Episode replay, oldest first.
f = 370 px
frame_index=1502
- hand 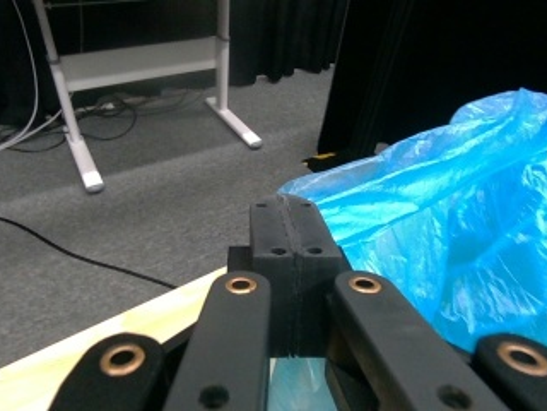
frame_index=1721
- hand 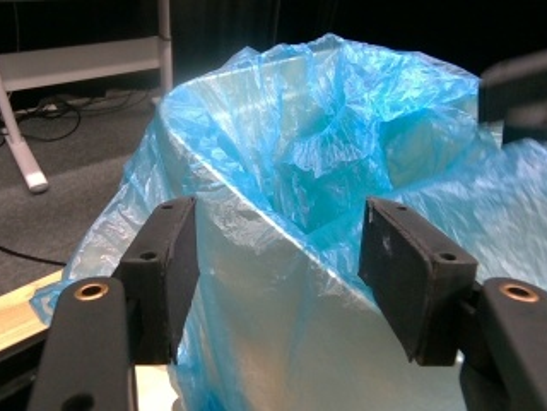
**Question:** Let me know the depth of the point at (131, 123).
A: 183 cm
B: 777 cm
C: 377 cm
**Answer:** A

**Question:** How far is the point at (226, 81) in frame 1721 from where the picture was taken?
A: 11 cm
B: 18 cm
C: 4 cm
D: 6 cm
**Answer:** B

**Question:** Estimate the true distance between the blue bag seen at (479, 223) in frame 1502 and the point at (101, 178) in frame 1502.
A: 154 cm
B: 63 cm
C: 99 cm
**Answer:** A

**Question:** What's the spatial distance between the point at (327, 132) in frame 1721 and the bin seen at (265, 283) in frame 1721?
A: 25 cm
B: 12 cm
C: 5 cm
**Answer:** B

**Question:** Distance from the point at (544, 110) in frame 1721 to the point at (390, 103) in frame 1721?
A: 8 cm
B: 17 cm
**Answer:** A

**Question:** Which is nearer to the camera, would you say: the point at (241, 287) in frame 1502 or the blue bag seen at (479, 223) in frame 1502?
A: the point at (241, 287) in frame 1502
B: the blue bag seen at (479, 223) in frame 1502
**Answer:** A

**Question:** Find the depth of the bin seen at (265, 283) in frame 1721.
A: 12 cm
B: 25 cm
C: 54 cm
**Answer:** A

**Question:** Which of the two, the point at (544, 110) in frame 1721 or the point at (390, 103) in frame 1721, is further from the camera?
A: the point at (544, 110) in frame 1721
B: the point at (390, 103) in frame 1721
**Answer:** B

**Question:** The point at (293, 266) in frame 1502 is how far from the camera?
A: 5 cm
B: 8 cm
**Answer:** B

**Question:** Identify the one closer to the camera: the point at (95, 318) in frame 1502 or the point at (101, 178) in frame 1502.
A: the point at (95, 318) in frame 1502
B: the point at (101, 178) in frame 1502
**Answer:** A

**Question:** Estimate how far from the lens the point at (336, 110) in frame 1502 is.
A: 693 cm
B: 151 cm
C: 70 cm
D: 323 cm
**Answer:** B

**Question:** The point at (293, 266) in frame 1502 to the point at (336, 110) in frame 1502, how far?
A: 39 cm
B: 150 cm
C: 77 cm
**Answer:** B

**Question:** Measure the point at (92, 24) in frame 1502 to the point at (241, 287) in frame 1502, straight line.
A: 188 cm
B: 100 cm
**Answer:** A

